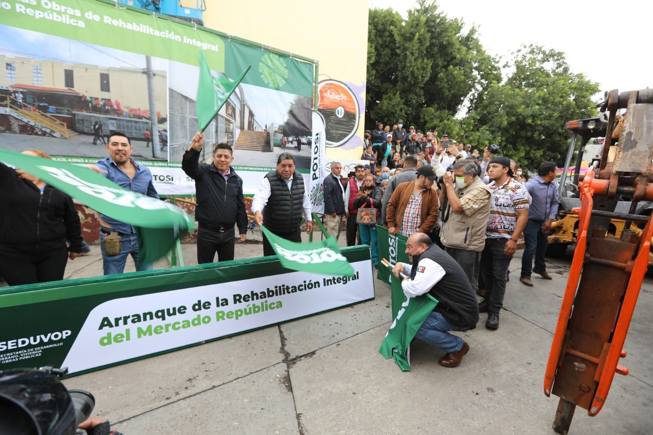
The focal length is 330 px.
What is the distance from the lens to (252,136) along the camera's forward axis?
17.4 ft

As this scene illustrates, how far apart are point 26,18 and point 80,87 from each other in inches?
30.5

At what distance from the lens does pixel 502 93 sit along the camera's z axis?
20094 millimetres

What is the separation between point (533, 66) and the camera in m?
23.7

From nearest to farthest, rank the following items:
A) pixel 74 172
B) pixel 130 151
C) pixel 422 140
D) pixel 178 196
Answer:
pixel 74 172 < pixel 130 151 < pixel 178 196 < pixel 422 140

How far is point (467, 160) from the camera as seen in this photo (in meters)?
3.78

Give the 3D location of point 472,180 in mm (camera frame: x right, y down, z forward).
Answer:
(1649, -416, 3697)

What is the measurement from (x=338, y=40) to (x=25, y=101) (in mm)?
8410

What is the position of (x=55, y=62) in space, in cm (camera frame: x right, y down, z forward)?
(-314, -179, 378)

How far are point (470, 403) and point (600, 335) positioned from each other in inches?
43.6

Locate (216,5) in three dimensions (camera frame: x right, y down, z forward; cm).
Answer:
(-273, -527, 811)

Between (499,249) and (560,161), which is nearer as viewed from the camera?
(499,249)

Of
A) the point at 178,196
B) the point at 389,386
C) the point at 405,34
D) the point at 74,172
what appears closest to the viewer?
the point at 74,172

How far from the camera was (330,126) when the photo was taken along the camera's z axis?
10.3 m

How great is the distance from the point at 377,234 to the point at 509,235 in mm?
1895

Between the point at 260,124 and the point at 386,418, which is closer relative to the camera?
the point at 386,418

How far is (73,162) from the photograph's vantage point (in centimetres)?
397

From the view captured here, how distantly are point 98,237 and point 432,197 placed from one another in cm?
587

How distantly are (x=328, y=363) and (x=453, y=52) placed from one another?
67.5 ft

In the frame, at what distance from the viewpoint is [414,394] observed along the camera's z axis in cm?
262

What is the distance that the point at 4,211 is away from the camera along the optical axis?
276cm

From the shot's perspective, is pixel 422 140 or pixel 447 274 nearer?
pixel 447 274

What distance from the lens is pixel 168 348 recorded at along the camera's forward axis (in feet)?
9.91
